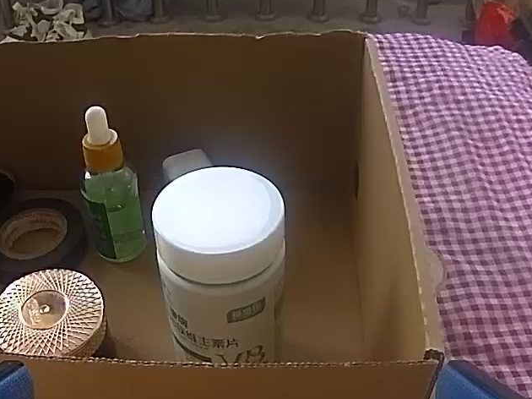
> Sweeping sideways from the photo's centre, which direction gets you to the checked cloth seen at (521,215) before you hit the edge, right or left?
right
> On a slide of this picture viewed from its printed side, which way from the gold patterned lid is the white pill bottle seen at (221,265), left or right?
right
> A robot ignoring depth compares the image sizes of the white pill bottle seen at (221,265) and the black tape roll. Would it underestimate or overestimate the true size of the black tape roll relative to the white pill bottle seen at (221,265)?
underestimate
> Suppose a light puff of air blows the white pill bottle seen at (221,265) slightly toward the camera's right. Do the white pill bottle seen at (221,265) and the gold patterned lid end up further apart or closer together?
further apart
> With a gradient filter shading the upper part of the frame, which of the gold patterned lid or the green dropper bottle seen at (111,198) receives heavier shading?
the green dropper bottle
> Say someone nudges the black tape roll straight toward the middle of the picture. Would it slide right or left?
right
